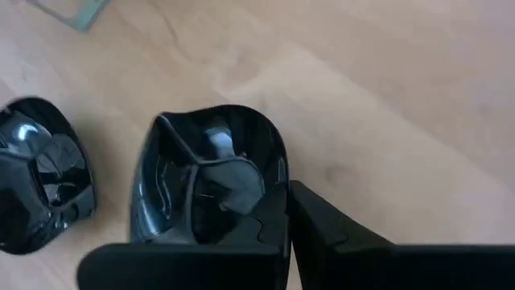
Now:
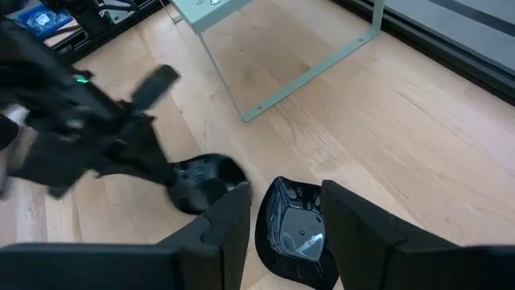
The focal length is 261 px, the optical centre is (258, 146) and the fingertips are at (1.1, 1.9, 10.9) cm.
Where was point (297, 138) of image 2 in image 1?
[178, 34]
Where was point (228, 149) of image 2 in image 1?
[66, 86]
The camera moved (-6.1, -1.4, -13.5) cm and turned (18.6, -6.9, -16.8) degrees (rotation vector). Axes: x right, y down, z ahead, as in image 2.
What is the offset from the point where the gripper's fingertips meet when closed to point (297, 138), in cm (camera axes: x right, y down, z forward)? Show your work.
In image 1: (178, 34)
Lens distortion: small
Corrected for the turn = (178, 34) rotated by (-18.6, 6.9, 16.8) degrees = (237, 114)
Disparity in x = 237 − 297 = -60 px
Pixels from centre = 237 − 258 = -21 px
Depth = (focal length × move right − pixels from centre × move ahead) / disparity = (261 × (-6.1) − (-21) × (-13.5)) / (-60) = (-1592.1 − 283.5) / (-60) = -1875.6 / (-60) = 31.3 cm
Right of the camera = (x − centre x) × depth / focal length = (297 − 258) × 31.3 / 261 = 4.7 cm
Down from the camera = (y − centre y) × depth / focal length = (138 − 146) × 31.3 / 261 = -1.0 cm
Offset = (right, down, depth) − fingertips = (4.7, -1.0, 31.3) − (1.1, 1.9, 10.9) = (3.6, -2.9, 20.4) cm
Is that point where the fingertips would close? no
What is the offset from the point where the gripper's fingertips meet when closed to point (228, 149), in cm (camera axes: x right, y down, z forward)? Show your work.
In image 1: (66, 86)
Lens distortion: small
Corrected for the turn = (66, 86) rotated by (-18.6, 6.9, 16.8) degrees = (129, 129)
Disparity in x = 129 − 228 = -99 px
Pixels from centre = 129 − 258 = -129 px
Depth = (focal length × move right − pixels from centre × move ahead) / disparity = (261 × (-6.1) − (-129) × (-13.5)) / (-99) = (-1592.1 − 1741.5) / (-99) = -3333.6 / (-99) = 33.7 cm
Right of the camera = (x − centre x) × depth / focal length = (228 − 258) × 33.7 / 261 = -3.9 cm
Down from the camera = (y − centre y) × depth / focal length = (149 − 146) × 33.7 / 261 = 0.4 cm
Offset = (right, down, depth) − fingertips = (-3.9, 0.4, 33.7) − (1.1, 1.9, 10.9) = (-5.0, -1.5, 22.8) cm
Is that point where the fingertips would close? no
